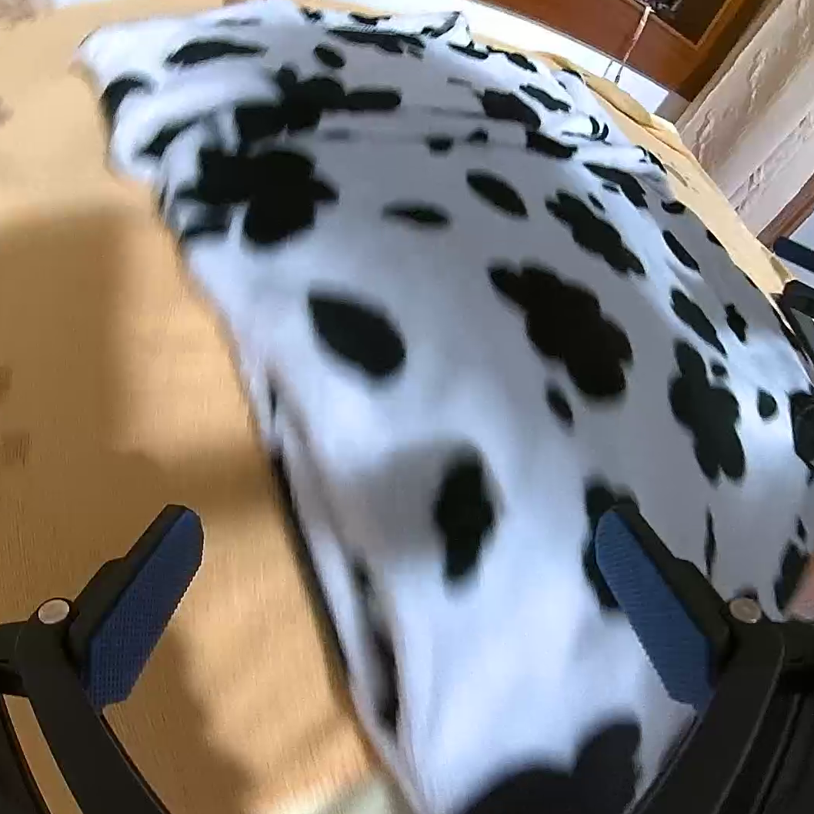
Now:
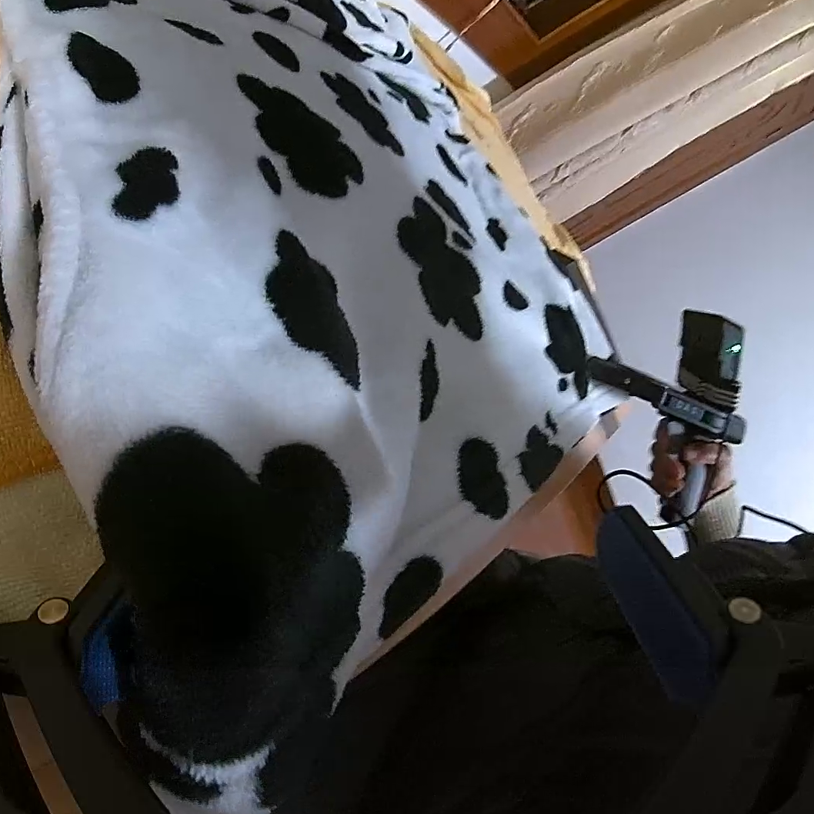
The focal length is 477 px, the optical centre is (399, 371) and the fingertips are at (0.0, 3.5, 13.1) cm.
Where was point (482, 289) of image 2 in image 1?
[741, 414]
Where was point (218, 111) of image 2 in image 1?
[490, 338]
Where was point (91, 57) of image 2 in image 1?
[343, 324]
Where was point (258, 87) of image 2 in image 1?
[511, 278]
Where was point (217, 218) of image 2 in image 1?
[531, 499]
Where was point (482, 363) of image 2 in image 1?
[747, 503]
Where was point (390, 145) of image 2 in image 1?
[630, 266]
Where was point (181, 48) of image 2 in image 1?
[416, 252]
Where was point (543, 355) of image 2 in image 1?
[792, 455]
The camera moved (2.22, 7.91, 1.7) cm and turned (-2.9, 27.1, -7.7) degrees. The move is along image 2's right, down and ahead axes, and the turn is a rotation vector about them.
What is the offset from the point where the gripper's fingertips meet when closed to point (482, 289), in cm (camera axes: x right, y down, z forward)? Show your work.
Same point in image 1: (741, 414)
Lens distortion: too large to triangulate
Depth ≈ 27.7 cm
Right of the camera ≈ 5.0 cm
Down from the camera ≈ -4.8 cm
Offset = (right, down, depth) - fingertips = (5.0, -4.8, 27.7) - (0.0, 3.5, 13.1) = (5.0, -8.3, 14.6) cm
Is that point where the fingertips would close? no
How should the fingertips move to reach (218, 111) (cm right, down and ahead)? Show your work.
Same point in image 1: (490, 338)
Lens distortion: too large to triangulate
Depth ≈ 15.4 cm
Right of the camera ≈ -7.0 cm
Down from the camera ≈ -10.0 cm
Offset = (right, down, depth) - fingertips = (-7.0, -10.0, 15.4) - (0.0, 3.5, 13.1) = (-7.0, -13.5, 2.3) cm
Is that point where the fingertips would close? no
